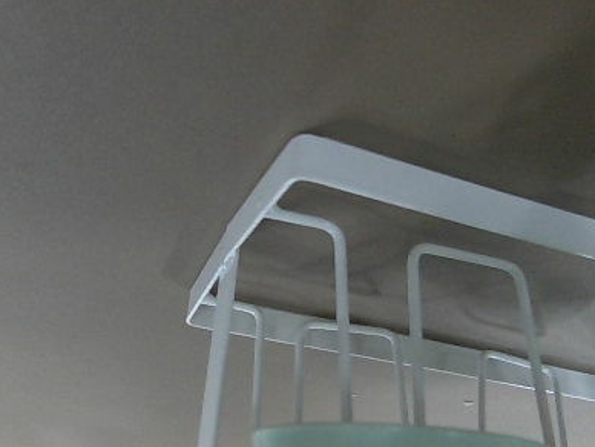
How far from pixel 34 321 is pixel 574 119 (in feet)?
0.890

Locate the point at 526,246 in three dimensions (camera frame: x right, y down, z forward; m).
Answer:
(0.079, 0.008, 0.242)

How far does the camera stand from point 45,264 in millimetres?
290

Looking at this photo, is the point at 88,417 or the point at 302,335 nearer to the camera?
the point at 302,335

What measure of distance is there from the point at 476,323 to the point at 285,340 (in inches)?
3.34

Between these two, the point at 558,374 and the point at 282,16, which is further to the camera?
the point at 558,374

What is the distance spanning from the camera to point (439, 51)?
166 millimetres

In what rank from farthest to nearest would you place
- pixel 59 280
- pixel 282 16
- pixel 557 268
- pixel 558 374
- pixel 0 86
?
pixel 558 374 > pixel 59 280 > pixel 557 268 > pixel 0 86 > pixel 282 16

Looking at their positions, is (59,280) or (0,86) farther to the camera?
(59,280)

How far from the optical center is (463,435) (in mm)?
149

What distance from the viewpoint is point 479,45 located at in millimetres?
162

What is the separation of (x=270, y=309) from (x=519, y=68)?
0.573 ft

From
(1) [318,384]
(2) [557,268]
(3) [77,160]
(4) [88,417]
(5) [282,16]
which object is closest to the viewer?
(5) [282,16]

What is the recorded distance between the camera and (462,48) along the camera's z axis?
164mm

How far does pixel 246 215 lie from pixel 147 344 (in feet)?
0.549

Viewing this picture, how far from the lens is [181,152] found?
0.211m

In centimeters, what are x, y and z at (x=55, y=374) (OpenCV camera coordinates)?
(-14.5, 9.1, 43.3)

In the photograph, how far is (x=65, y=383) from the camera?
44.9 centimetres

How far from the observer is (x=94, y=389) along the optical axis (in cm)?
45.6

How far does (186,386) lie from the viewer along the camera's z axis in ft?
1.435

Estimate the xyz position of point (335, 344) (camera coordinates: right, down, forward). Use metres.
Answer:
(0.018, 0.058, 0.338)

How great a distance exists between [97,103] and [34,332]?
0.684 feet

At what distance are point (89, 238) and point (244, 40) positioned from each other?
0.127 meters
